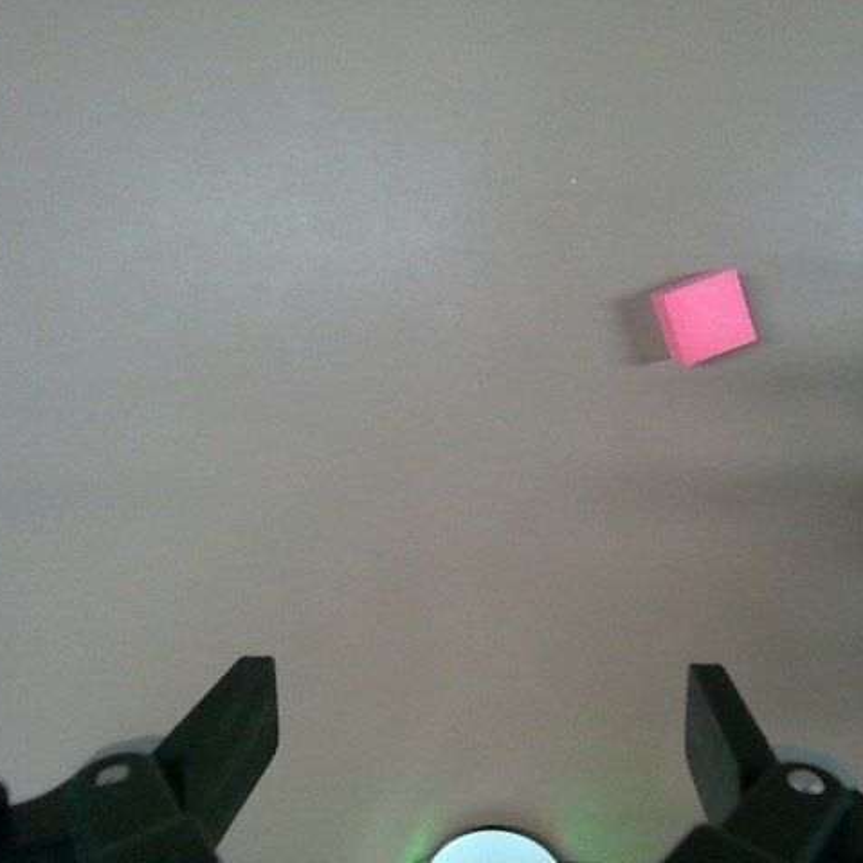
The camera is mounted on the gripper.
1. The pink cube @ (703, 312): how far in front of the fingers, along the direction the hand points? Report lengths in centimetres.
It's 39.5 cm.
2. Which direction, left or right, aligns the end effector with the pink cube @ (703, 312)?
From what I can see, right.
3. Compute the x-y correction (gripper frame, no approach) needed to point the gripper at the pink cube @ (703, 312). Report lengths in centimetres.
Go 14.8 cm to the right and 12.7 cm up.
